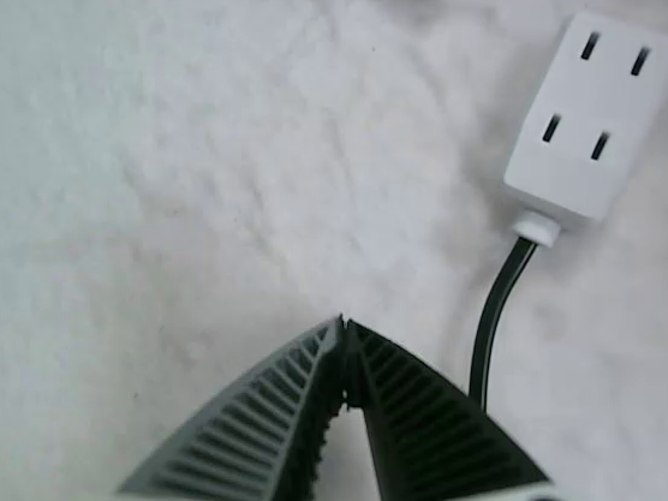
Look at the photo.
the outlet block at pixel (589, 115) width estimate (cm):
2.5
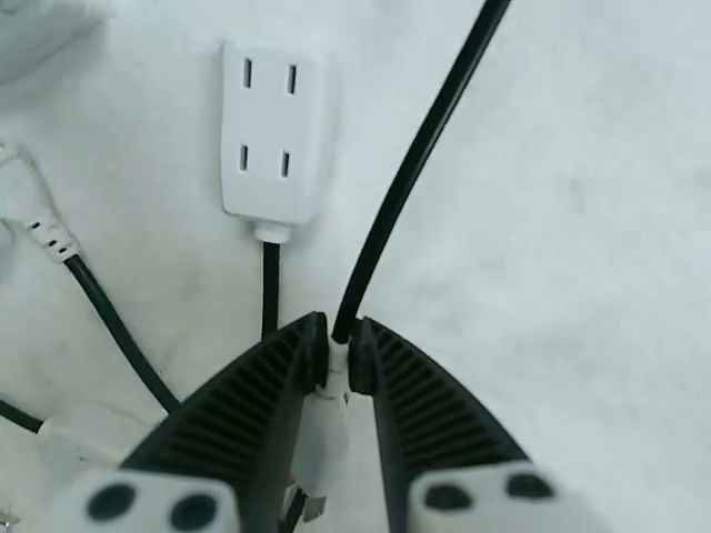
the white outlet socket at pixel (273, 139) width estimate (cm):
3.4
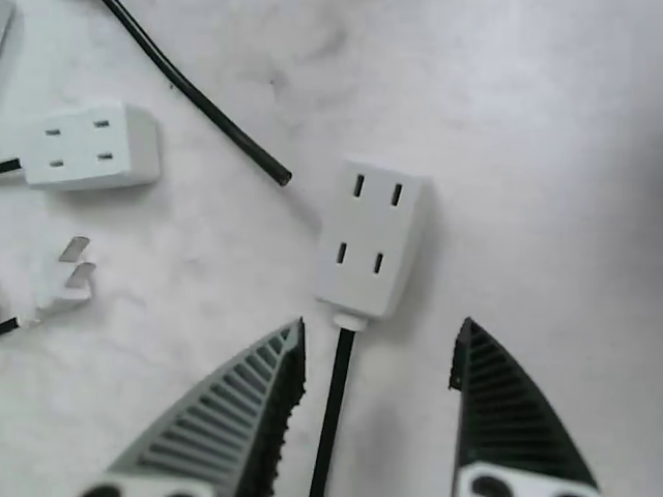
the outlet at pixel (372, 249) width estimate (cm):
3.0
